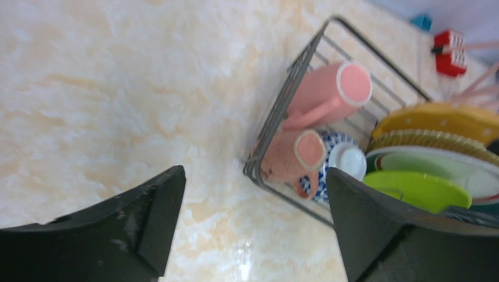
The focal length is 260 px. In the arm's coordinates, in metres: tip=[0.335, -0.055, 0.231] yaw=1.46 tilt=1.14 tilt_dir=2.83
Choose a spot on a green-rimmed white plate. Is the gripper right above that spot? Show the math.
Green-rimmed white plate: at (423, 165)
Spot straight below the gripper: (189, 188)
Offset right in the image ≈ 0.293 m
Offset up in the image ≈ 0.033 m
Image right, in the arm's axes = (cos(yaw), sin(yaw)) = (cos(1.46), sin(1.46)) = (0.111, 0.994)
Image up, in the arm's axes = (-sin(yaw), cos(yaw)) = (-0.994, 0.111)
Move = offset right × image right + offset up × image up = 0.293 × (0.111, 0.994) + 0.033 × (-0.994, 0.111) = (0.000, 0.295) m
Goal = tip + move = (0.335, -0.055) + (0.000, 0.295) = (0.335, 0.240) m
Length of the move = √(0.000² + 0.295²) = 0.295 m
Lined up (within 0.02 m)? 0.295 ≥ 0.02, so no
